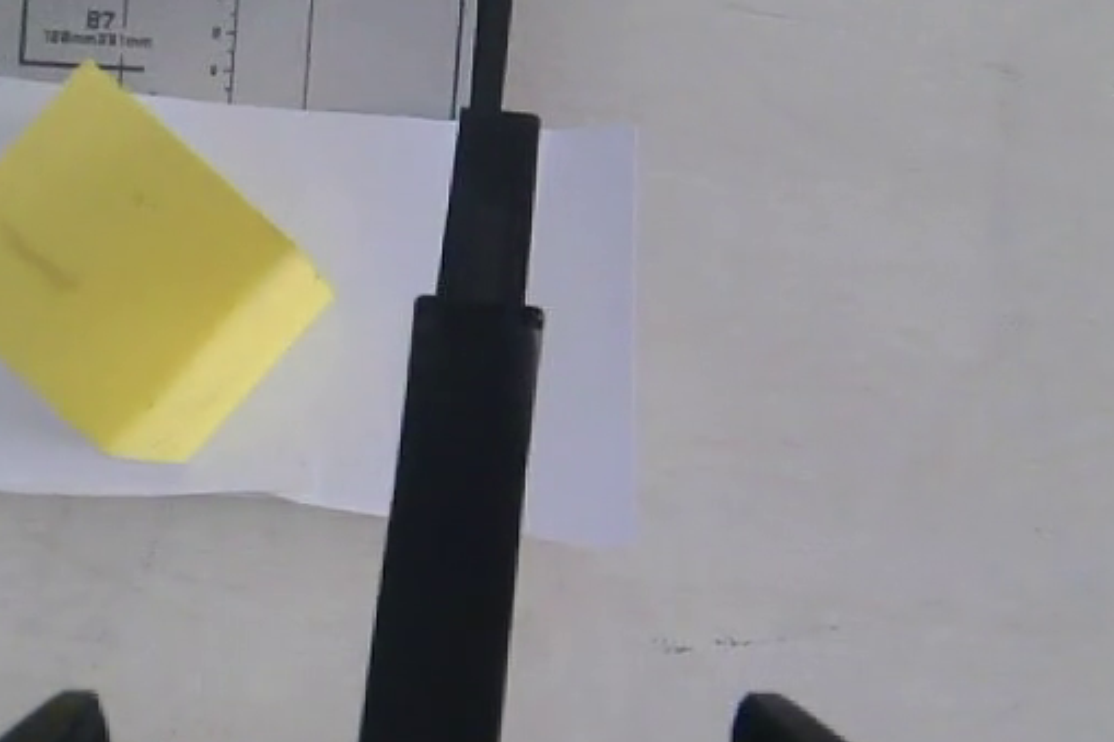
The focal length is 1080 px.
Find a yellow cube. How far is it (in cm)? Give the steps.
Position in the image: (114, 263)
Edges: (27, 381), (215, 173)
Size in pixels = √((215 − 27)² + (381 − 173)²) = 280 px
Real size ≈ 5.9 cm
Depth = focal length × real size ÷ size in pixels = 1080 × 5.9 ÷ 280 = 22.8 cm
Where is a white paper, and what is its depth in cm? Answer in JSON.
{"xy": [585, 329], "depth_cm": 28.0}
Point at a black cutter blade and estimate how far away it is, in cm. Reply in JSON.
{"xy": [454, 659], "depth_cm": 14.3}
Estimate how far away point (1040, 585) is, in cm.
30.4
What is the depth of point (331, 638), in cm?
32.1
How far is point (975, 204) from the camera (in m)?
0.31
